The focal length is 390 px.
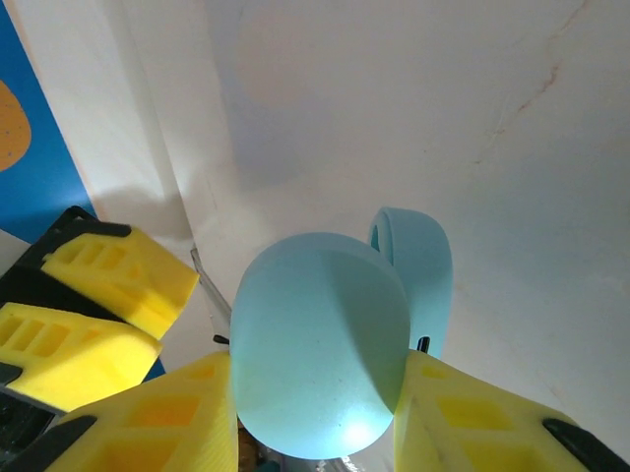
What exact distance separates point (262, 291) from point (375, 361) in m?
0.03

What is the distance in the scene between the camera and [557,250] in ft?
0.35

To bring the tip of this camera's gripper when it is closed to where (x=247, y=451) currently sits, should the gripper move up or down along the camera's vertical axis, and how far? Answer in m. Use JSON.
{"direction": "down", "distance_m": 0.326}

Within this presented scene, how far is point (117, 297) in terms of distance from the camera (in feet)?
0.46

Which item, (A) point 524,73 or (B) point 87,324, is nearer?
(A) point 524,73

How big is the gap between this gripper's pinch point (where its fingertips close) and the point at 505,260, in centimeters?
7.2

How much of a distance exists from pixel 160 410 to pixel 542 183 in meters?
0.11

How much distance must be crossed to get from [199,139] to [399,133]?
11.82 inches

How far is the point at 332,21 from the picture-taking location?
15.5 centimetres

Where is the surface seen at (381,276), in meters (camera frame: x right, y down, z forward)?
(0.014, 0.008, 0.080)

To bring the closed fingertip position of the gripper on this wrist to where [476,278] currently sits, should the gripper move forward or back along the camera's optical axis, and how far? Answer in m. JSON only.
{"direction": "forward", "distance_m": 0.043}

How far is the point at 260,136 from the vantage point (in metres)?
0.26

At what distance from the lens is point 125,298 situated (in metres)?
0.14

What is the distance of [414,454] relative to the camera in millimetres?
69

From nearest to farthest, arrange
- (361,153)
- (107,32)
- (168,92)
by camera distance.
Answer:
(361,153) → (168,92) → (107,32)

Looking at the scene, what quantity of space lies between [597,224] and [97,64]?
636 mm

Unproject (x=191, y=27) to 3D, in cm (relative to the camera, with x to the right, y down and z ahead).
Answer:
(-9.6, -16.4, 30.1)

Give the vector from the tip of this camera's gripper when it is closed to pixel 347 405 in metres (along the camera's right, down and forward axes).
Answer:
(0.006, 0.004, -0.009)

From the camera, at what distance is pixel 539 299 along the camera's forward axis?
11.8 cm

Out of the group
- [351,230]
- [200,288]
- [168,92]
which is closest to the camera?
[351,230]

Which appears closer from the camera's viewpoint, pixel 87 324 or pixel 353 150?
pixel 87 324

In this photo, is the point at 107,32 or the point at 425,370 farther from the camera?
the point at 107,32

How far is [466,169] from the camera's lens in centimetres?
12.4

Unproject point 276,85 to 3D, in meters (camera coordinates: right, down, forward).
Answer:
(-0.021, -0.084, 0.215)

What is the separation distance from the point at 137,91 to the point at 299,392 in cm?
62.2

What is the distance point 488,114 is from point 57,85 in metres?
0.61

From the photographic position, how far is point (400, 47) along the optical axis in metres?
0.13
